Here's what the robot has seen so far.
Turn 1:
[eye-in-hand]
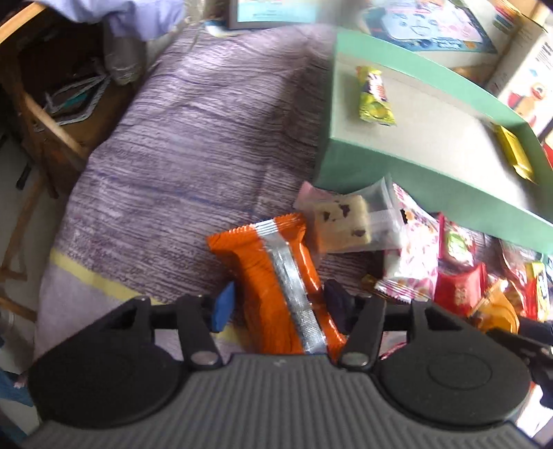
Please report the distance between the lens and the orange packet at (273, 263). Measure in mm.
The depth is 143mm.
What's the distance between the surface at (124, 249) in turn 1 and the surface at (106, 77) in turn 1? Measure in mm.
Roughly 684mm.
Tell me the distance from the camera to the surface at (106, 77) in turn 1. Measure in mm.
Maybe 531mm.
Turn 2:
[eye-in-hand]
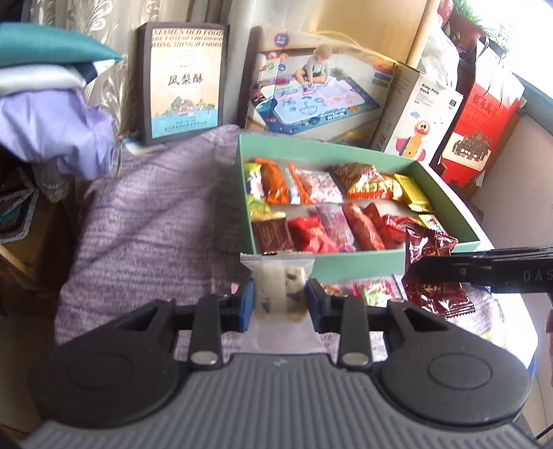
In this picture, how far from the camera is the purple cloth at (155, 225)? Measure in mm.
Estimated at 276mm.
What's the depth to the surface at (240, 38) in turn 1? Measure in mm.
Its depth is about 281mm.
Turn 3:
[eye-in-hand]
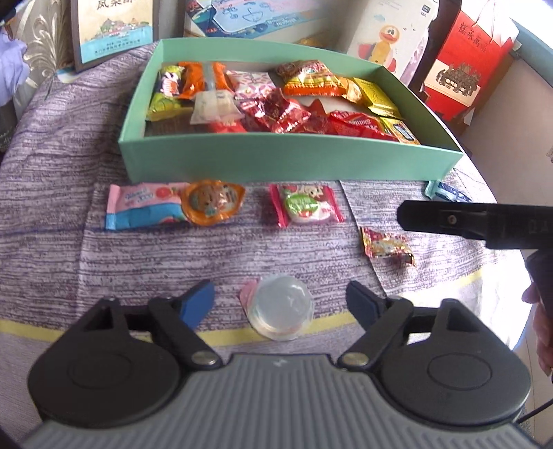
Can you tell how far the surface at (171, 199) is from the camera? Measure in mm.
Depth: 187mm.
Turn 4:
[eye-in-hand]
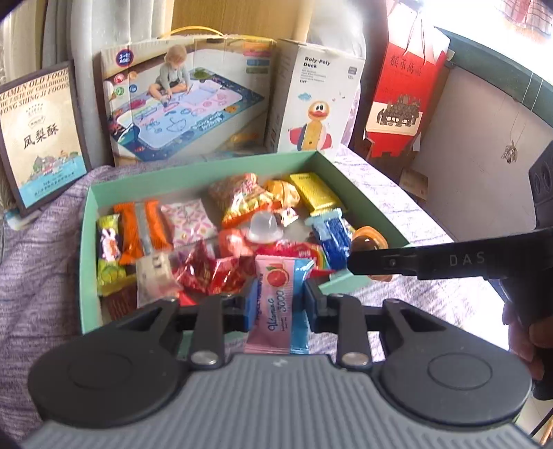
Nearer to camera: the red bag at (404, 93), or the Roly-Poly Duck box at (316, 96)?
Going with the Roly-Poly Duck box.
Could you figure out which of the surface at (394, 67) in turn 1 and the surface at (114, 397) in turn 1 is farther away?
The farther one is the surface at (394, 67) in turn 1.
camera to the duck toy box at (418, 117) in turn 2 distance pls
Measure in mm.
I'd say 465mm.
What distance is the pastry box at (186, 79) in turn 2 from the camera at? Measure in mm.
The depth is 394mm.
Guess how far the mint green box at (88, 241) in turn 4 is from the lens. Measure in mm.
It's 241mm away.
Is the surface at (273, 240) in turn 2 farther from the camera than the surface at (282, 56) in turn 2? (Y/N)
N
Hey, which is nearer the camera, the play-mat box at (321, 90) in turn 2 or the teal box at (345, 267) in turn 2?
The teal box sits closer.
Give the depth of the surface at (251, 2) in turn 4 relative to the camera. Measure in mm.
It's roughly 353mm from the lens.
